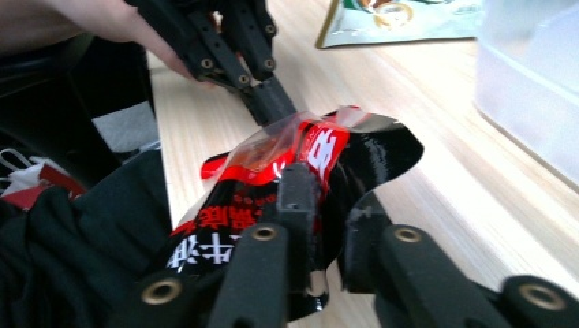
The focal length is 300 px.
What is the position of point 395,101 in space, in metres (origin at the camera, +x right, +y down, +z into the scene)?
(0.071, -0.042, 0.199)

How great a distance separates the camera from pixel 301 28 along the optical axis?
0.928ft

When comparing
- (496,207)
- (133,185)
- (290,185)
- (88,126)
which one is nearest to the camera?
(290,185)

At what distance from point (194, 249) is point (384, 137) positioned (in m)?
0.063

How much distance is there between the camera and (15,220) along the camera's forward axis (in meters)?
0.289

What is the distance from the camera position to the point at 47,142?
1.154 ft

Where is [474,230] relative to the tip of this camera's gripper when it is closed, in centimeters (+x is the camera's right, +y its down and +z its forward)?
(8.0, 2.5, 2.9)

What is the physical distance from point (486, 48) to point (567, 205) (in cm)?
8.1

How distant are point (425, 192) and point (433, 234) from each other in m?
0.024

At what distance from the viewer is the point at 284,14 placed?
0.306 metres

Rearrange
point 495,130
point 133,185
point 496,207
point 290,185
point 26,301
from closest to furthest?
point 290,185
point 496,207
point 495,130
point 26,301
point 133,185

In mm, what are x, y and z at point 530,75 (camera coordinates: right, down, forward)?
(100, -37, 122)

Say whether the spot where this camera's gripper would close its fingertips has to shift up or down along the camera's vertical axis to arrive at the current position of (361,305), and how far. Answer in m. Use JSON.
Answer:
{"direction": "down", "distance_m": 0.059}

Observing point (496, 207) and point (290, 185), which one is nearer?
point (290, 185)

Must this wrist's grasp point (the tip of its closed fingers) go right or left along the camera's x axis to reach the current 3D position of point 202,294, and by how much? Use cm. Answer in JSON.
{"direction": "left", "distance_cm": 2.6}

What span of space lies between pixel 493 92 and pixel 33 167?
1.206 metres

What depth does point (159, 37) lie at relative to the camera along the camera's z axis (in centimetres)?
16.8

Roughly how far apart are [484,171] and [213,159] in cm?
16.5

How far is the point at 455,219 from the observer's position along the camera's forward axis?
0.146 m

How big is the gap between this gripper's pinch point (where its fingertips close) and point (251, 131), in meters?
0.118

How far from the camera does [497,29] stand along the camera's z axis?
5.55 inches

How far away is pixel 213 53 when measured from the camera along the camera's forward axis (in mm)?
165

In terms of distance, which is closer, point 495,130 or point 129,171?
point 495,130

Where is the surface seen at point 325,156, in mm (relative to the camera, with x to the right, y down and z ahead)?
(11, -2, 91)

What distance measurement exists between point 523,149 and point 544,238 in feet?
0.161

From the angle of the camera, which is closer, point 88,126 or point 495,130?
point 495,130

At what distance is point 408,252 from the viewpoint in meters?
0.063
